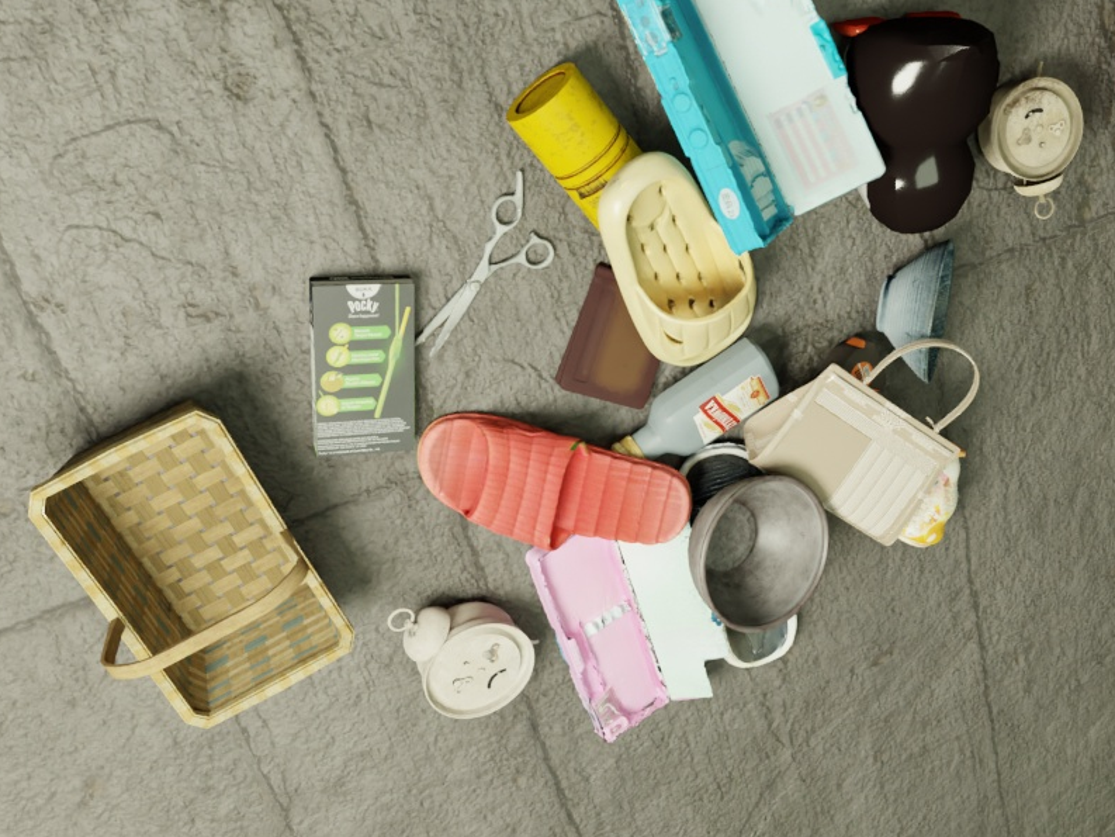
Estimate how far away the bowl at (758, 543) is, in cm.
117.9
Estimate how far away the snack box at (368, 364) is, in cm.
106.6
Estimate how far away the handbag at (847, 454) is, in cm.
118.8
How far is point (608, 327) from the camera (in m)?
1.142
